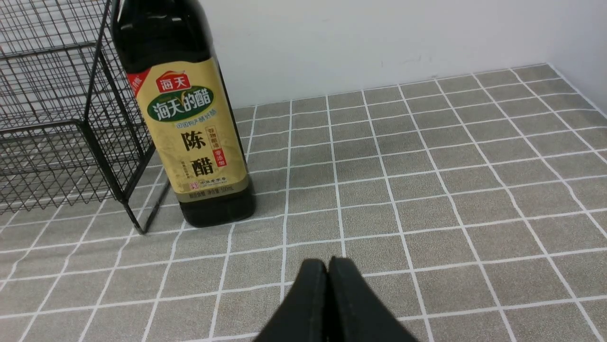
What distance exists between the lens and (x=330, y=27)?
0.54 metres

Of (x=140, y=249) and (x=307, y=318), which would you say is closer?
(x=307, y=318)

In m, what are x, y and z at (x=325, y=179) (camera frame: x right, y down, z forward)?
(0.013, 0.000, 0.434)

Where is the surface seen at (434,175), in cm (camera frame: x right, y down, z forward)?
(11.8, -0.3, 41.7)

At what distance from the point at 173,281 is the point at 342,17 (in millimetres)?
366

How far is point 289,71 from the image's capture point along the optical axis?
571 millimetres

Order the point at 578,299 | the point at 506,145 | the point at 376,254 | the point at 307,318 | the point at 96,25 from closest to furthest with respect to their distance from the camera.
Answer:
the point at 307,318
the point at 578,299
the point at 376,254
the point at 506,145
the point at 96,25

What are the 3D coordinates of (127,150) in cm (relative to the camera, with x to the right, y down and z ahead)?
(-22.4, -3.4, 52.1)

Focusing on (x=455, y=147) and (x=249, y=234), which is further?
(x=455, y=147)

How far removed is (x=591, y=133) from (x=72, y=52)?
1.991ft

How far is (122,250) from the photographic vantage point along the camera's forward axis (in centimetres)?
38.4

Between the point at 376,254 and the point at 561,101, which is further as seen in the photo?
the point at 561,101

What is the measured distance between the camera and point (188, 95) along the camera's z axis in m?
0.32

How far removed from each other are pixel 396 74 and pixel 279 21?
6.69 inches

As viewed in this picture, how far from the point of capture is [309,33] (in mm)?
540

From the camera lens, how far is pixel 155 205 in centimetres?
42.7

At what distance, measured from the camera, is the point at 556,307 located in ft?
0.95

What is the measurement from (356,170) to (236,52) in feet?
0.78

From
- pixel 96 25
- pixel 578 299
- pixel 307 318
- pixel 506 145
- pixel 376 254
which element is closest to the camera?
pixel 307 318

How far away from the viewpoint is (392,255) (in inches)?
13.47

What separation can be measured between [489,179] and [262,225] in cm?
21.5

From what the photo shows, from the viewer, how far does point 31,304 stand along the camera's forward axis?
345 millimetres

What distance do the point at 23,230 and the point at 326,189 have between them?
0.991 ft
